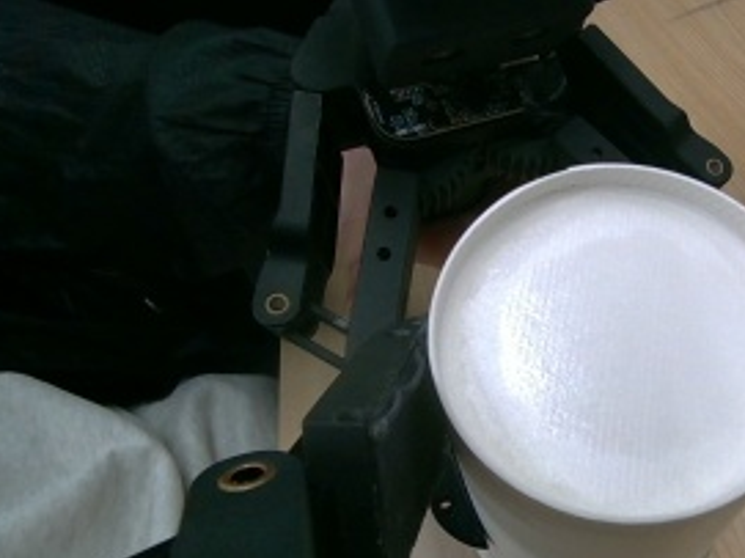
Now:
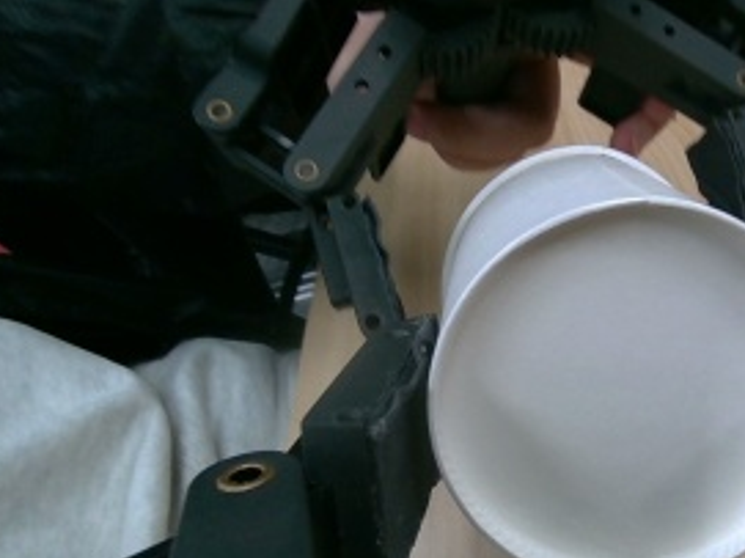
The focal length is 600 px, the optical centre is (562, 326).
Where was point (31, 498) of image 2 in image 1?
[57, 545]
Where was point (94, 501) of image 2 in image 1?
[119, 539]
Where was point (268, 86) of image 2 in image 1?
moved
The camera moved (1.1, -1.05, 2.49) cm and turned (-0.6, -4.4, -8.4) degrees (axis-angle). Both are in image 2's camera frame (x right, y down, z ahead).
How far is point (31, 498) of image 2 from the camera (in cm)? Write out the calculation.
Match in image 1: (57, 545)
Lens distortion: small
With the camera's turn undone = (57, 545) rotated by (0.6, 4.4, 8.4) degrees = (109, 457)
Parallax in x = 109 − 31 = 78 px
Pixels from centre = 109 − 562 = -453 px
Depth = (focal length × move right − pixels from centre × move ahead) ÷ parallax = (600 × 1.1 − (-453) × 2.49) ÷ 78 = (660 − (-1127.97)) ÷ 78 = 1787.97 ÷ 78 = 22.9 cm
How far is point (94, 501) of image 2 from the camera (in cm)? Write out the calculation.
Match in image 1: (119, 539)
Lens distortion: small
With the camera's turn undone = (119, 539) rotated by (0.6, 4.4, 8.4) degrees = (164, 461)
Parallax in x = 164 − 94 = 70 px
Pixels from centre = 164 − 562 = -398 px
Depth = (focal length × move right − pixels from centre × move ahead) ÷ parallax = (600 × 1.1 − (-398) × 2.49) ÷ 70 = (660 − (-991.02)) ÷ 70 = 1651.02 ÷ 70 = 23.6 cm
